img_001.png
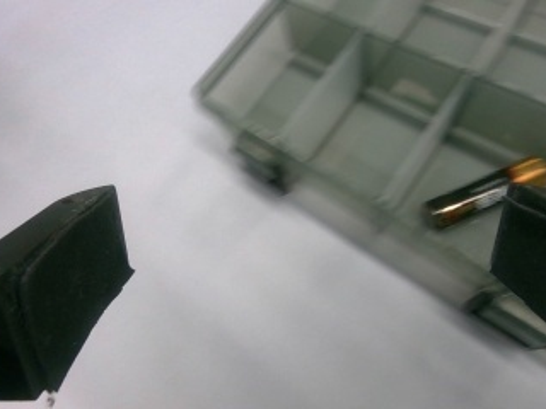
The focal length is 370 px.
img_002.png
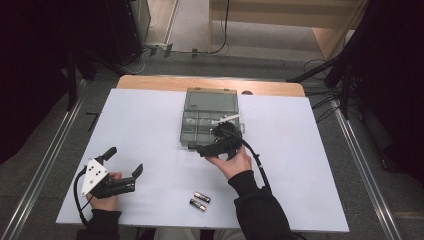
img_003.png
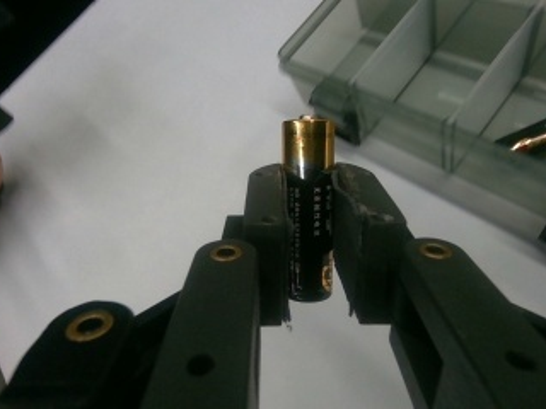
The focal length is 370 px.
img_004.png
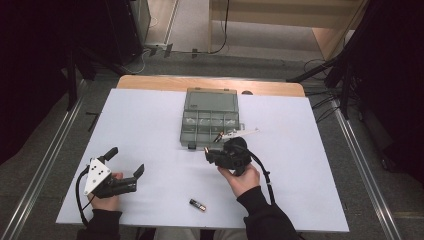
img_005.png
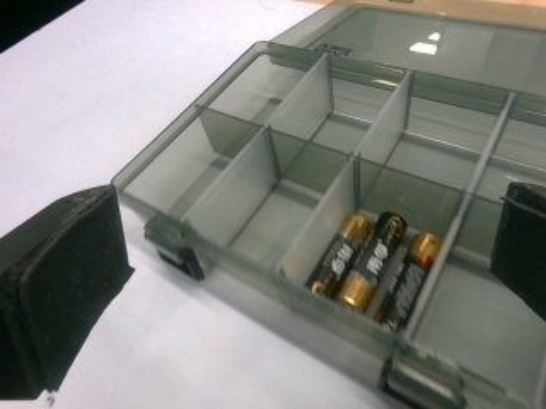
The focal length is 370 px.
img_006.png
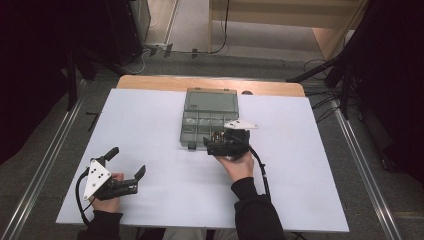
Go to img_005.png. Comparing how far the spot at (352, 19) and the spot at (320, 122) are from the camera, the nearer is the spot at (320, 122).
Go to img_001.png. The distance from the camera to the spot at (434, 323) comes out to six inches.
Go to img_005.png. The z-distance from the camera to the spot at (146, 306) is seven inches.
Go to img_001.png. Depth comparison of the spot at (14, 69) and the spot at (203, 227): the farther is the spot at (14, 69).
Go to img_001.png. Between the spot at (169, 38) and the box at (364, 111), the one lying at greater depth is the spot at (169, 38).
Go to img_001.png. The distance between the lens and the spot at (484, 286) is five inches.
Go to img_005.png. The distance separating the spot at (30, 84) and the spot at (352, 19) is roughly twelve inches.
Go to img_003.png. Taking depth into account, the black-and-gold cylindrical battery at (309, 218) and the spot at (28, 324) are nine inches apart.
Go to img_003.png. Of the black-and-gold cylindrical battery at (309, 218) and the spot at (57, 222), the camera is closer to the black-and-gold cylindrical battery at (309, 218).
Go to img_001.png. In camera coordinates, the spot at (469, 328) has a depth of six inches.
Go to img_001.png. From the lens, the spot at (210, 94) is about seven inches away.
